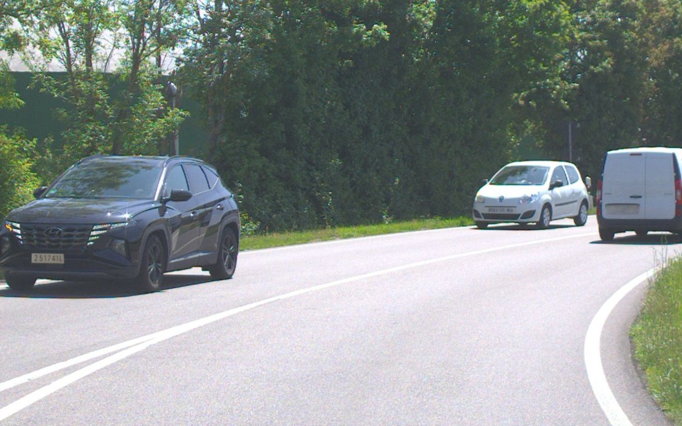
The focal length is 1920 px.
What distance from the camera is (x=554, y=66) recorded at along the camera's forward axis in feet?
169

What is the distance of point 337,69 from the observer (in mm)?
42062

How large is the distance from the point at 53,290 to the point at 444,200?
2489 centimetres

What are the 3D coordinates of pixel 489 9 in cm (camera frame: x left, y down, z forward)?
(-358, -486, 4638)

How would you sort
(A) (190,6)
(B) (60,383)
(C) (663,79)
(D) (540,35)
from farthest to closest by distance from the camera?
(C) (663,79)
(D) (540,35)
(A) (190,6)
(B) (60,383)

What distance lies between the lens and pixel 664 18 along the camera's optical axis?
5922 centimetres

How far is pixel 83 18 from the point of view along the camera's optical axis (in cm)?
3047

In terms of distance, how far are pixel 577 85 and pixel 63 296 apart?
35324mm

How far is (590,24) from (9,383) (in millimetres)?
44999

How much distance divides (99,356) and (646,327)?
212 inches

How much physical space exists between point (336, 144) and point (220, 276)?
17.7 m

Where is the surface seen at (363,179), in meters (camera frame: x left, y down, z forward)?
(-0.51, -0.73, 42.87)

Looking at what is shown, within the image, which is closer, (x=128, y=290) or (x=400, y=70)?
(x=128, y=290)

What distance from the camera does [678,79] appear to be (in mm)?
61110

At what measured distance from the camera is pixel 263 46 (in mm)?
39864

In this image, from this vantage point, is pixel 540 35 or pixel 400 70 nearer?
pixel 400 70

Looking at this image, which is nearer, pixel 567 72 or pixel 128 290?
pixel 128 290

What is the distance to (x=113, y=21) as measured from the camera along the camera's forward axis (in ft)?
116

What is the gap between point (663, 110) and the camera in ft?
201

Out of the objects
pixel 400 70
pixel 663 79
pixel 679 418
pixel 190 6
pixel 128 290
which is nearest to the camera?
pixel 679 418

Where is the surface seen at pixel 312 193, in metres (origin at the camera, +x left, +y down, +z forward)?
(0.60, -0.40, 40.52)

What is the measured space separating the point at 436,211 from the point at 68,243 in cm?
2414

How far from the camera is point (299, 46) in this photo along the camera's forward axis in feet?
135
